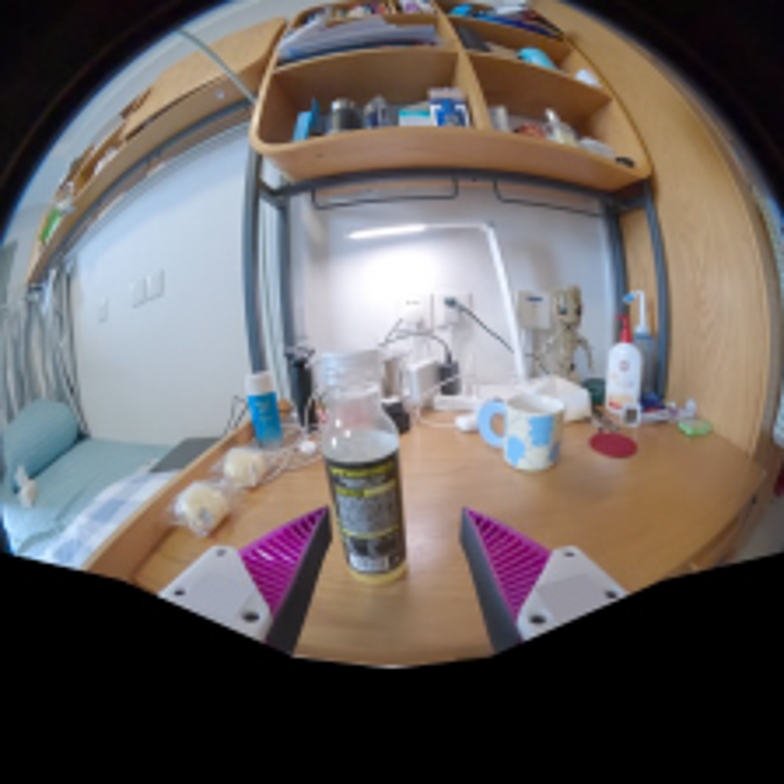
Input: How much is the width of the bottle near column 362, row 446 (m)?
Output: Approximately 0.044 m
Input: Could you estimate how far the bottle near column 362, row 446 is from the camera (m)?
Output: Approximately 0.181 m
